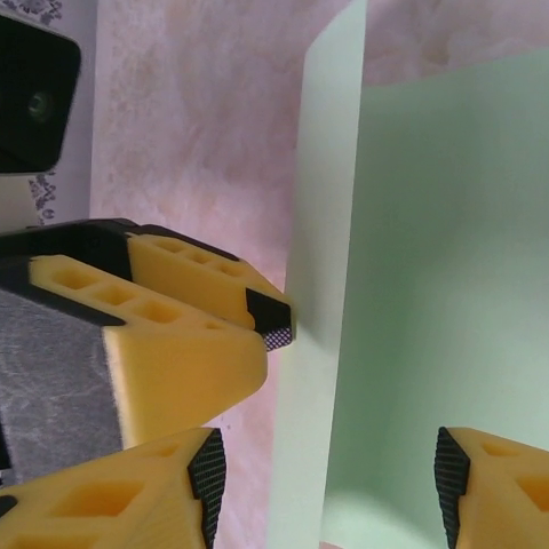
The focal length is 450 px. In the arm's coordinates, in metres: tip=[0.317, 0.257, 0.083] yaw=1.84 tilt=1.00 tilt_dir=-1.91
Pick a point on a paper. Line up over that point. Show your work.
Paper: at (509, 188)
Spot straight below the gripper: (513, 400)
Error right in the picture ~ 0.002 m
Error up in the picture ~ 0.066 m
Picture right, in the arm's axes = (cos(yaw), sin(yaw)) = (cos(1.84), sin(1.84)) = (-0.266, 0.964)
Picture up, in the arm's axes = (-sin(yaw), cos(yaw)) = (-0.964, -0.266)
Move = error right * picture right + error up * picture up = 0.002 * (-0.266, 0.964) + 0.066 * (-0.964, -0.266) = (-0.064, -0.016) m
Goal = tip + move = (0.317, 0.257) + (-0.064, -0.016) = (0.253, 0.241) m
Length of the move = sqrt((-0.064)**2 + (-0.016)**2) = 0.066 m
Lined up already (within 0.02 m)? 0.066 >= 0.02, so no
